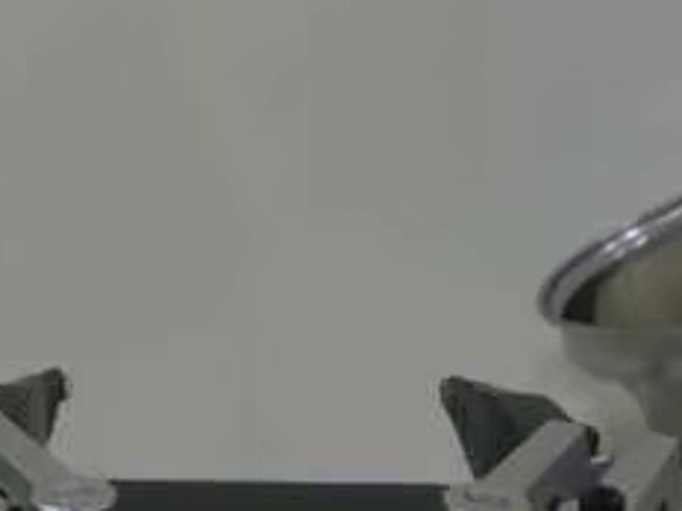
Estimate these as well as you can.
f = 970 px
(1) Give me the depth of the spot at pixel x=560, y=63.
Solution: 69.7 centimetres or so.
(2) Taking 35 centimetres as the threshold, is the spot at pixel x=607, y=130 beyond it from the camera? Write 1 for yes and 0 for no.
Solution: 1
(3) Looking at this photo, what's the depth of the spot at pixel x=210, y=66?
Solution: It's about 71.4 centimetres away.
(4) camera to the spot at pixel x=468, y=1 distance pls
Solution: It's roughly 69.6 centimetres from the lens.
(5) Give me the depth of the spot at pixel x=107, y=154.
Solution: It's roughly 72.5 centimetres from the lens.
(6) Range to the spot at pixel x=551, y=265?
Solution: Roughly 71.8 centimetres from the viewpoint.
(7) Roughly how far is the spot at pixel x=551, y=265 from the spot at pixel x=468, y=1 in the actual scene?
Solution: Looks like 19.8 centimetres.
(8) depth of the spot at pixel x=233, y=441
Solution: The camera is 74.1 centimetres from the spot at pixel x=233, y=441.
